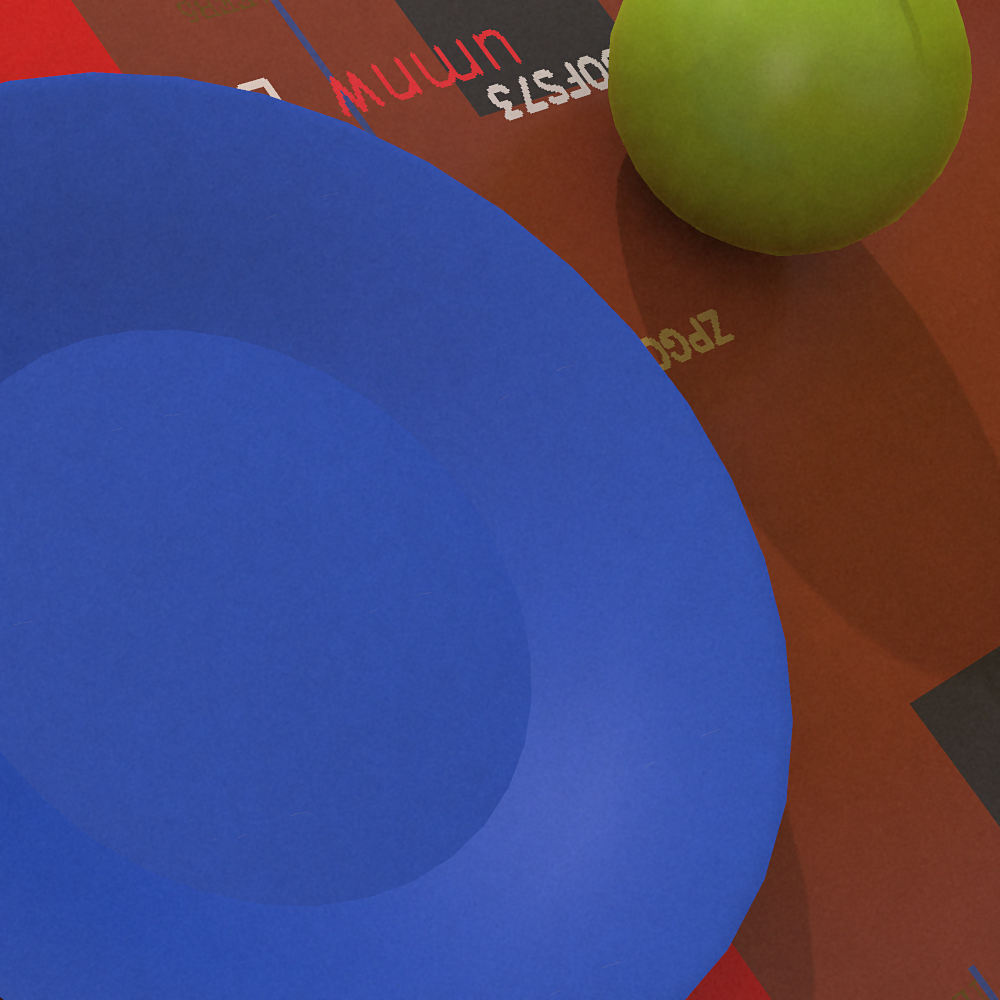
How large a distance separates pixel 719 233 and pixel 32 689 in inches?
7.33

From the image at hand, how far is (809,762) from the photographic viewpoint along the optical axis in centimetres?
49.1

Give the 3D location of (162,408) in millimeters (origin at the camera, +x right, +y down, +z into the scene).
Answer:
(-58, -16, 456)

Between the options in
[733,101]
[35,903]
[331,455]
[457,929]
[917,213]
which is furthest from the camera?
[917,213]

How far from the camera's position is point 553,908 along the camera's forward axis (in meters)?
0.431

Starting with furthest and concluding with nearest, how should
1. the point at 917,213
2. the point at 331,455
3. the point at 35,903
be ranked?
the point at 917,213 > the point at 331,455 > the point at 35,903

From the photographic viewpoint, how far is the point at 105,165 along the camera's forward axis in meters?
0.462

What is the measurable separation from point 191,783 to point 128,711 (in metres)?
0.015

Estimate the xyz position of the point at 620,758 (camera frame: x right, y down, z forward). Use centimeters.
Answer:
(2.1, 4.4, 45.6)

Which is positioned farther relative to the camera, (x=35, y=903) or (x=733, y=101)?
(x=733, y=101)

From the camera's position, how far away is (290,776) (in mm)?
429

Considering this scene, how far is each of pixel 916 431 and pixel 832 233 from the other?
0.170 feet

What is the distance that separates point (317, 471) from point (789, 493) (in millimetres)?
108

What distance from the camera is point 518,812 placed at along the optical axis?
0.446 metres

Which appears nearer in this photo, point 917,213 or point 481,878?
point 481,878

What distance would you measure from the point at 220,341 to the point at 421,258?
1.66 inches

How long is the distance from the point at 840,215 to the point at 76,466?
0.547 ft

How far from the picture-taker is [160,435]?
17.82 inches

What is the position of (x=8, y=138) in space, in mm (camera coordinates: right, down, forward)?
(-83, -61, 449)

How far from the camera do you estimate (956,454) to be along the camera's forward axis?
1.827 ft

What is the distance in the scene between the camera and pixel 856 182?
0.516 m

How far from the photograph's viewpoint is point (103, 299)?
45.9cm
